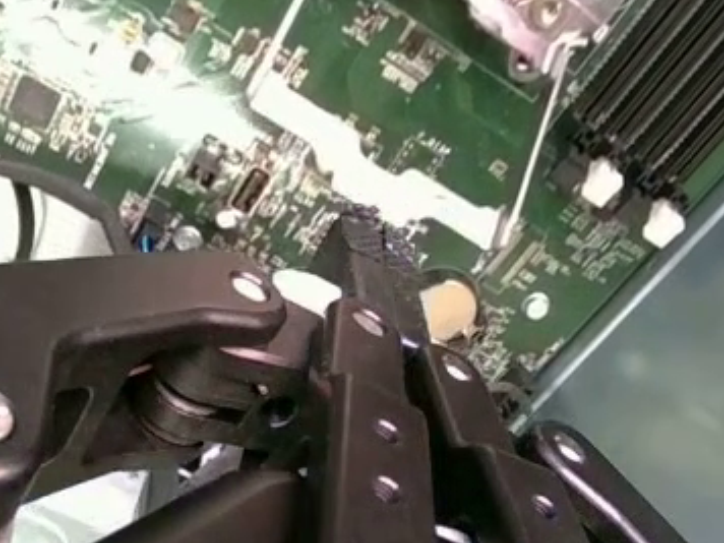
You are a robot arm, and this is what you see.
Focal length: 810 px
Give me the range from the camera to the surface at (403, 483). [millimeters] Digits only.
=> 85
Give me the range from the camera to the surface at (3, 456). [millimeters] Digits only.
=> 65
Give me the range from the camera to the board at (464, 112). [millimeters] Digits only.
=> 211
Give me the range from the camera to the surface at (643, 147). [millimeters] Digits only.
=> 211
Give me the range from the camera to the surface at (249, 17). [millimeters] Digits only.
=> 198
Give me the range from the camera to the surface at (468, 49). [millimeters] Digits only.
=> 204
